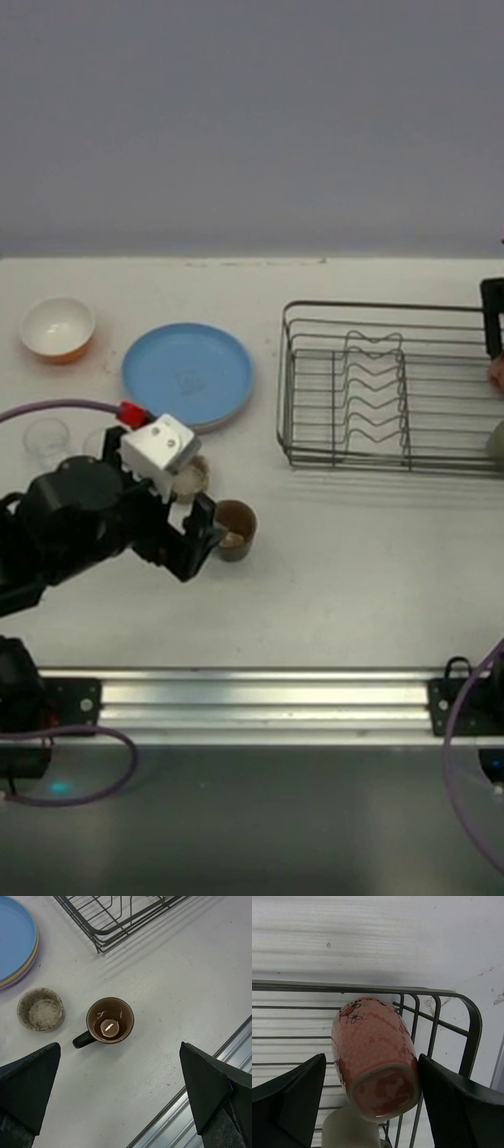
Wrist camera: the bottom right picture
Compute the real length of the pink mug seen at 375,1053. Reply in plain English. Answer: Maybe 8.8 centimetres.
The olive mug seen at 352,1129 and the pink mug seen at 375,1053: distance? Reply in plain English. Answer: About 13.0 centimetres.
Along the viewing direction, how far away is the pink mug seen at 375,1053? Reply in plain English. Answer: The depth is 11.6 centimetres.
The pink mug seen at 375,1053 — how wide is it in reality? Reply in plain English. Answer: Best guess: 5.1 centimetres.
